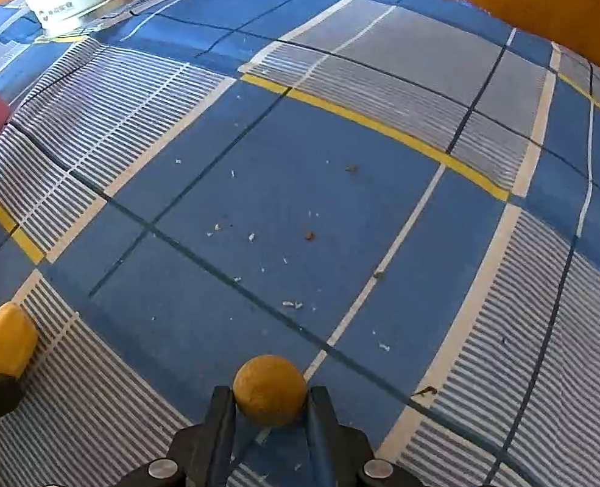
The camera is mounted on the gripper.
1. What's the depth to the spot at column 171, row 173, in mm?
178
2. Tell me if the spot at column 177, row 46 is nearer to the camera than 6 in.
Nope.
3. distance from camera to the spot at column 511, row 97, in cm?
19.8
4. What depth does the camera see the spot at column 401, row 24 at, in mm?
244
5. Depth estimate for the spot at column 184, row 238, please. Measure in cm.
15.8
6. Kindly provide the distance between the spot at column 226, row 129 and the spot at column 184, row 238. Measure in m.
0.068
